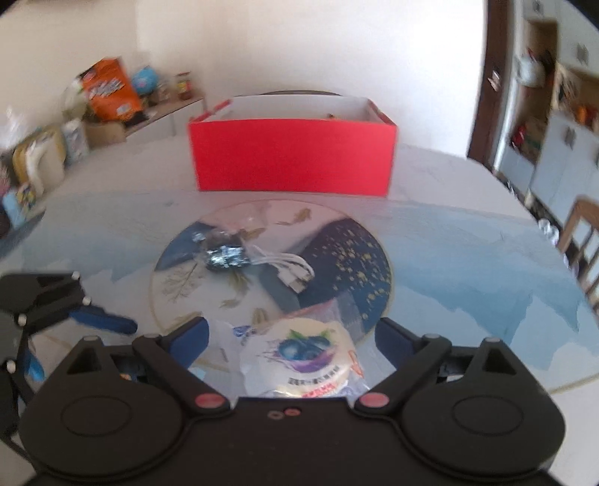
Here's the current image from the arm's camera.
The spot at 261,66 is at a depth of 1016 millimeters.
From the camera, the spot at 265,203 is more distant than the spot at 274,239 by 61 millimeters.
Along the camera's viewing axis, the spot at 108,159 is 575 millimeters out.
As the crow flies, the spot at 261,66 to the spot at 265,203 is 1007 millimeters.
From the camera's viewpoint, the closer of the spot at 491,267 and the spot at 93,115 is the spot at 491,267.
